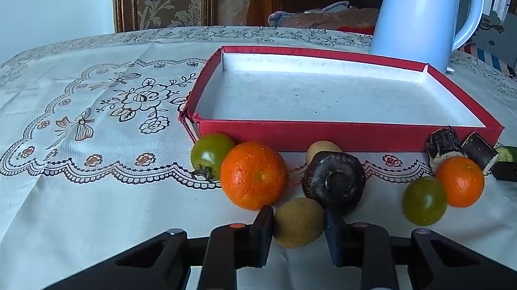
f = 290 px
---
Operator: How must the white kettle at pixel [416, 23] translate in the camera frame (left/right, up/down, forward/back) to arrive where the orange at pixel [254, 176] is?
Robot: left by 22.2 cm; down by 22.1 cm; back by 24.3 cm
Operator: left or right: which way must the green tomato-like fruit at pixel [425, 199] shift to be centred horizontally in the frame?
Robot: left
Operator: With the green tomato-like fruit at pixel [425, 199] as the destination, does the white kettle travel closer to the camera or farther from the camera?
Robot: closer
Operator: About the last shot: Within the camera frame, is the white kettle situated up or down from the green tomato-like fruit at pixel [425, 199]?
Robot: up
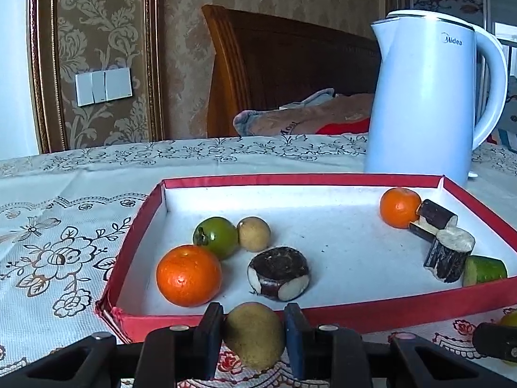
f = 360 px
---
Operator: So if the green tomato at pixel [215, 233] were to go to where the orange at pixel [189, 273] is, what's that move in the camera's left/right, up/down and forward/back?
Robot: left by 1.1 cm; down by 2.4 cm; back by 5.1 cm
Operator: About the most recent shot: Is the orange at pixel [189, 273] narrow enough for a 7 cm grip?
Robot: yes
